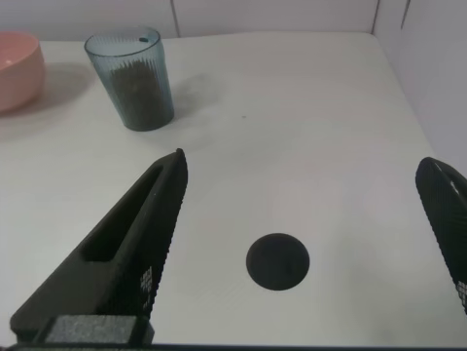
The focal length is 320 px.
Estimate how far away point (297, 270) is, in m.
0.286
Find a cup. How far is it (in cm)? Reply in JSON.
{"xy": [131, 77], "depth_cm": 36.1}
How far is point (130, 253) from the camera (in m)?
0.076
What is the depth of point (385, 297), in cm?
27.0
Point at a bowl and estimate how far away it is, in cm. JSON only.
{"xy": [1, 70], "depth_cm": 39.1}
